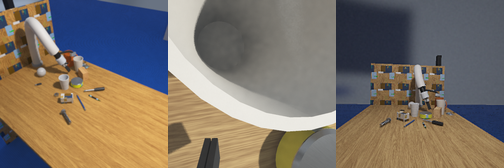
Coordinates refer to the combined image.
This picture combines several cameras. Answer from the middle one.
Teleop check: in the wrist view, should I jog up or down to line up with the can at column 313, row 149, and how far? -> 2.9 cm down
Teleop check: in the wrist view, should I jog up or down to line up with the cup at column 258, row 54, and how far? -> 6.4 cm up
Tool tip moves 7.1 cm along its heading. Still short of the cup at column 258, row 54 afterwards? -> no
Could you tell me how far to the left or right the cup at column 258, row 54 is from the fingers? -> 3.6 cm right
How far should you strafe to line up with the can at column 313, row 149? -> 9.5 cm right
